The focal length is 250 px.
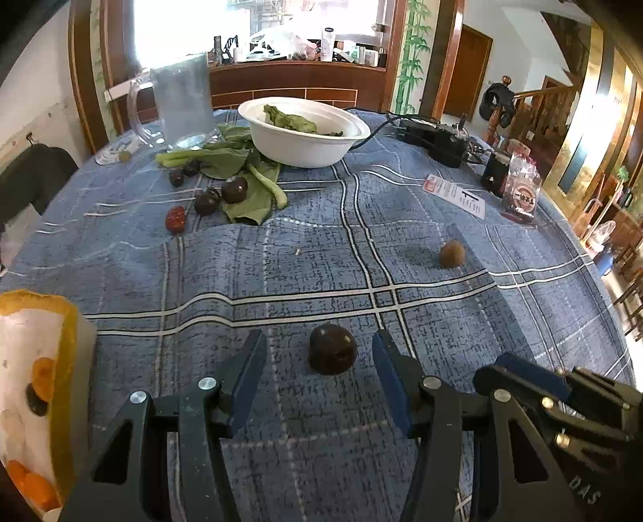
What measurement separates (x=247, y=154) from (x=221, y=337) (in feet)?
0.66

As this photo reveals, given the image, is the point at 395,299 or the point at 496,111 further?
the point at 496,111

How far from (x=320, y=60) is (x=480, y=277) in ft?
3.05

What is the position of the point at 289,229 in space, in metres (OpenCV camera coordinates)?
(-0.023, -0.031, 0.188)

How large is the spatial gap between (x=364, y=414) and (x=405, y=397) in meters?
0.06

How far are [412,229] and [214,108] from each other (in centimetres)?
93.7

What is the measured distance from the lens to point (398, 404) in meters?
0.07

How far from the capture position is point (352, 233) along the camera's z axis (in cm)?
20.0

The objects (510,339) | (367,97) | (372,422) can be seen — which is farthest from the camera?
(367,97)

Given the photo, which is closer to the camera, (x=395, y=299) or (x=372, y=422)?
(x=372, y=422)

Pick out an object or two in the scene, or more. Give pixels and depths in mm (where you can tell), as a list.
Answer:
- brown round fruit [451, 253]: 177 mm
- dark round fruit [332, 349]: 124 mm
- white bowl [305, 131]
- glass jug [181, 105]
- yellow-rimmed tray [60, 321]
- paper card [454, 195]: 261 mm

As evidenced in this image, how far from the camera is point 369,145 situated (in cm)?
31.7

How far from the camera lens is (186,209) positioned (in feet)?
0.69

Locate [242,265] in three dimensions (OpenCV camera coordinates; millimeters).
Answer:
(-53, -3, 163)

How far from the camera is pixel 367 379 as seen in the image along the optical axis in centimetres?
12.9

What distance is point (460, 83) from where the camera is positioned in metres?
2.85

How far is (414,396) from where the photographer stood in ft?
0.23

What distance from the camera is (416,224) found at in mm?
214
